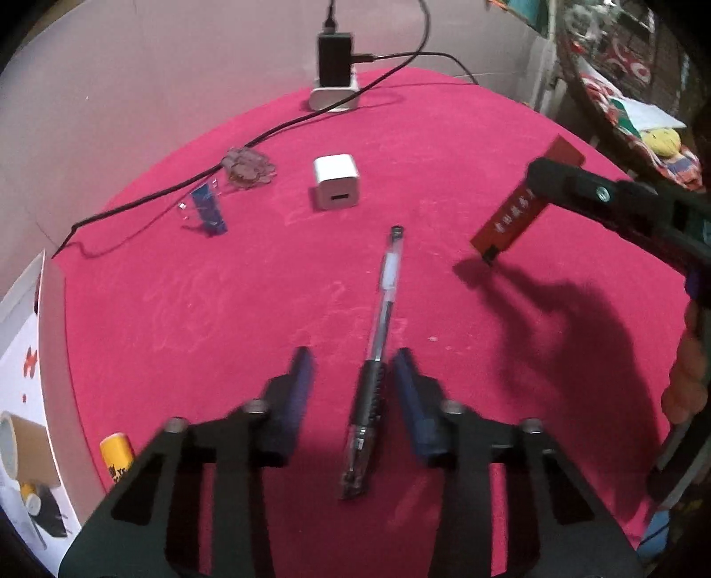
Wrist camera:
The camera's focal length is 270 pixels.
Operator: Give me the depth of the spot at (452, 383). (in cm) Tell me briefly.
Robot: The spot at (452, 383) lies at roughly 12.3 centimetres from the camera.
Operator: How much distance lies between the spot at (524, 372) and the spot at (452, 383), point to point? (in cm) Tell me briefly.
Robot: The straight-line distance between the spot at (524, 372) and the spot at (452, 383) is 4.4 centimetres.
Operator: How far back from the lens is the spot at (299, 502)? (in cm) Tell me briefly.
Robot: Seen from the camera, the spot at (299, 502) lies at a depth of 9.5 centimetres.
